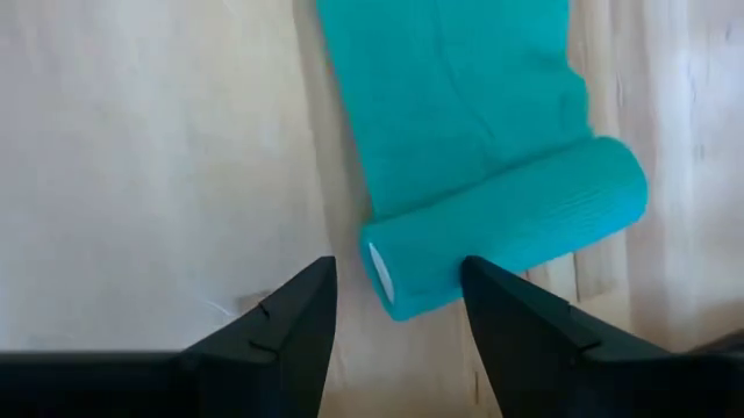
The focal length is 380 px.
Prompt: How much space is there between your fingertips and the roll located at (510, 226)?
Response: roughly 34 millimetres

